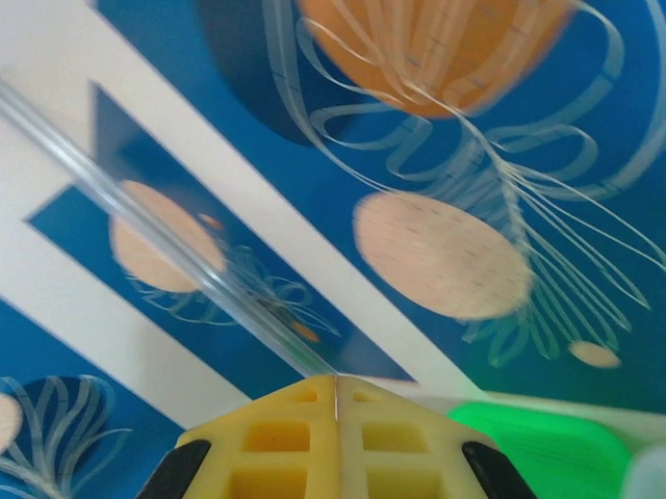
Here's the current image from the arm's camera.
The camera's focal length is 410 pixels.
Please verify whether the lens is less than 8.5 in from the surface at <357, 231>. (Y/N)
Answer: N
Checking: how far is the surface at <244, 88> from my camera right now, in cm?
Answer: 34.7 cm
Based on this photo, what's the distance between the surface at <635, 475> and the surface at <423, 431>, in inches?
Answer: 16.8 in
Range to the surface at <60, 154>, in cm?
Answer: 69.1 cm
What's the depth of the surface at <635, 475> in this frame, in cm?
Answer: 36.4 cm
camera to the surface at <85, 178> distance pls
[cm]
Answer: 70.3 cm
